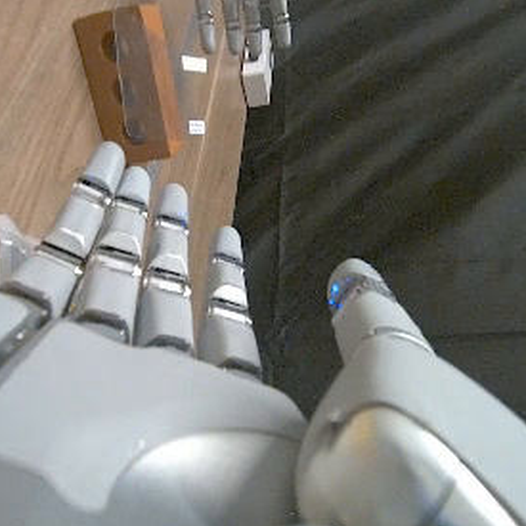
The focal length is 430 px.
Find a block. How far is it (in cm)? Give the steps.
Position in the image: (129, 79)
Opposite edges: (91, 95), (172, 75)
Apparent span = √((172 - 91)² + (95 - 75)²) = 83 px
Actual span ≈ 6.3 cm
Depth = focal length · actual span / apparent span = 430 · 6.3 / 83 = 32.6 cm
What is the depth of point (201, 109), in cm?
59.0
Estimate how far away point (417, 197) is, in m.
0.649
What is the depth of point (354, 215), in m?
0.674
